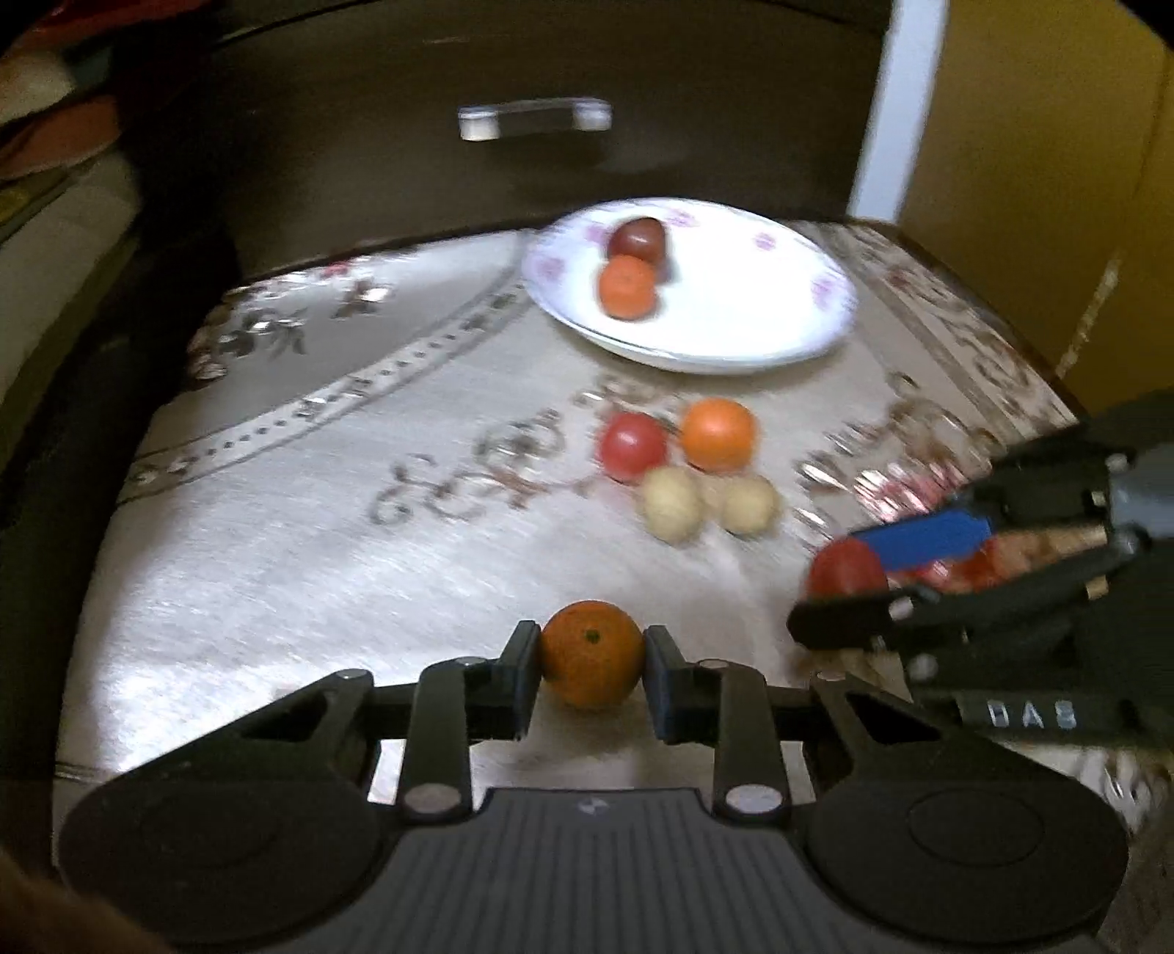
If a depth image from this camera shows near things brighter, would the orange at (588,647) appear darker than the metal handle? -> No
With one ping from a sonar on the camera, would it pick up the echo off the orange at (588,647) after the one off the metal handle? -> No
